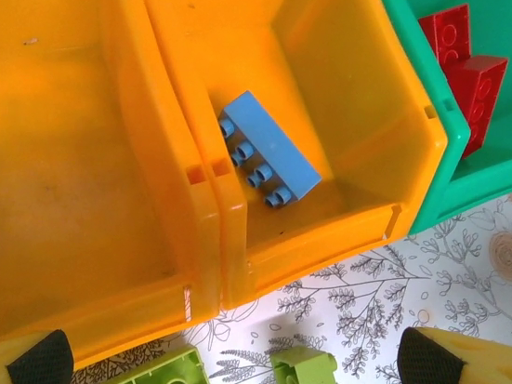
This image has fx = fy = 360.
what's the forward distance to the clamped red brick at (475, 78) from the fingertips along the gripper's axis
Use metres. 0.168 metres
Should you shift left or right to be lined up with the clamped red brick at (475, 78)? right
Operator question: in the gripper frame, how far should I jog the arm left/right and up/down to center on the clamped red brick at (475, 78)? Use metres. right: 0.151 metres, then up: 0.050 metres
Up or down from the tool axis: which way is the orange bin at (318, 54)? up
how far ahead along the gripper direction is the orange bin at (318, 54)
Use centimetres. 17.3 centimetres
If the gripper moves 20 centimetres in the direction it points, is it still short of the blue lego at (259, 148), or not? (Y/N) N
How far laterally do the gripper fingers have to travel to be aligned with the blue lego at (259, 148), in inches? right: 0.6 inches
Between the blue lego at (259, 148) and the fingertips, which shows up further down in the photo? the fingertips
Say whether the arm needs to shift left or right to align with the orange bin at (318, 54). right
